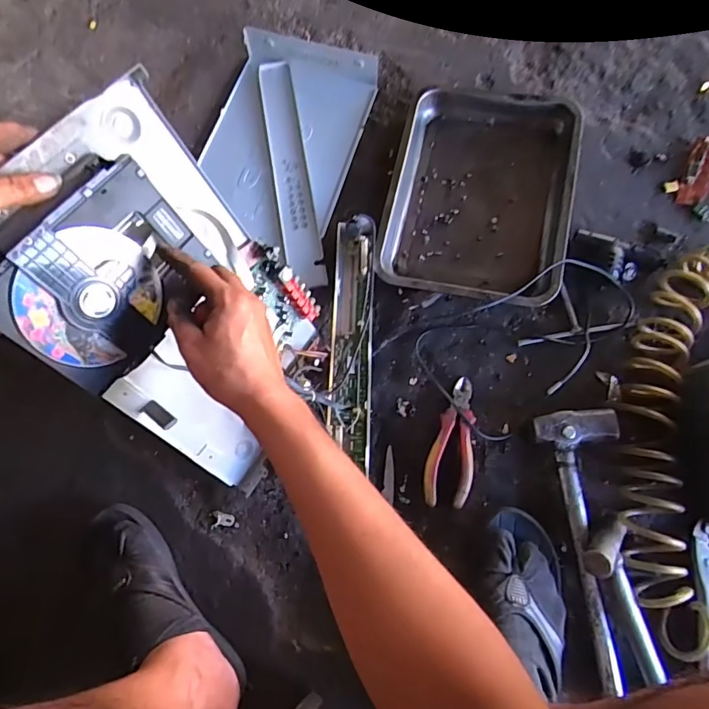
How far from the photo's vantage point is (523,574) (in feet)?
1.84

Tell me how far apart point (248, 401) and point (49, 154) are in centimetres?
26.6

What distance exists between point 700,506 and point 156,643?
66.5cm

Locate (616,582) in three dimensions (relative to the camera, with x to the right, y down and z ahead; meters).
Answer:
(0.311, 0.270, 0.565)

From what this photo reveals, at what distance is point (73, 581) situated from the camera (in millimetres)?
616

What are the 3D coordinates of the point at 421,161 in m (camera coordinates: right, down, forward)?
(0.108, -0.313, 0.771)

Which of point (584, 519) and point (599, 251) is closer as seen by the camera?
point (584, 519)

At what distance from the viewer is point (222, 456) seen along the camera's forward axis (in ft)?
1.97

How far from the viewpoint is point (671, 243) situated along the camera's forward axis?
2.354 ft

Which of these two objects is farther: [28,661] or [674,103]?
[674,103]

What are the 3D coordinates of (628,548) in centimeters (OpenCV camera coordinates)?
(34.9, 24.7, 60.7)

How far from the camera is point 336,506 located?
1.137 ft

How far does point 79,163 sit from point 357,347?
1.229 feet

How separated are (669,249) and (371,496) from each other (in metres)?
0.64

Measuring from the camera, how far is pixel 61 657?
1.933ft

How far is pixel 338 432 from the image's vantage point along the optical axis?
2.020 ft

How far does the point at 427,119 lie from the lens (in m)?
0.78

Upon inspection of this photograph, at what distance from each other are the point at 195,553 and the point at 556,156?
30.71 inches

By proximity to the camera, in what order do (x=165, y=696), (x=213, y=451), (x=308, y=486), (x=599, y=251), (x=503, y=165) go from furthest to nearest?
(x=503, y=165)
(x=599, y=251)
(x=213, y=451)
(x=165, y=696)
(x=308, y=486)

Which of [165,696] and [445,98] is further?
[445,98]

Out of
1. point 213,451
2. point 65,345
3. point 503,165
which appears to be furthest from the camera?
point 503,165

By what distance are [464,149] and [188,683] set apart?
0.80m

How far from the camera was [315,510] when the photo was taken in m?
0.35
